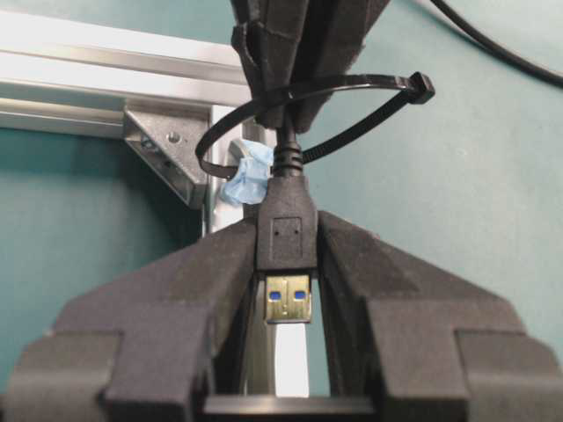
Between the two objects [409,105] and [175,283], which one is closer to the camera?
[175,283]

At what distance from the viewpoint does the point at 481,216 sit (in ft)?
0.812

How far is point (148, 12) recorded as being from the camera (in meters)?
0.257

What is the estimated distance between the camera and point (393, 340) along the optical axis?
0.241 ft

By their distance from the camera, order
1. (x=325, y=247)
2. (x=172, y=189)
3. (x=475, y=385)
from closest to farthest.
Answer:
(x=475, y=385)
(x=325, y=247)
(x=172, y=189)

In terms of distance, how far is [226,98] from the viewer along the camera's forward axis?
0.671 feet

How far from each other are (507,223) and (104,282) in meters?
0.173

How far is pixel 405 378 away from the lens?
0.067 m

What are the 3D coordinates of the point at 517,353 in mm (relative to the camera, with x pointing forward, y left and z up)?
(68, -30, -18)

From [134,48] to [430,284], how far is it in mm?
155

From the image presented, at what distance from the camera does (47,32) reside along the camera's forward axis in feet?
0.655

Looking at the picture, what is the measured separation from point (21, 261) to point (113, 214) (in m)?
0.035

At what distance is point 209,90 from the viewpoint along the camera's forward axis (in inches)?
8.05

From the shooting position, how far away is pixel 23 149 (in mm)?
210

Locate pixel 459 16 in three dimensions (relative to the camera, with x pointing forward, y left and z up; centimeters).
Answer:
(30.4, -10.3, 10.4)

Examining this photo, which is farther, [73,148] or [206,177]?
[73,148]

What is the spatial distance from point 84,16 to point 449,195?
0.591 feet
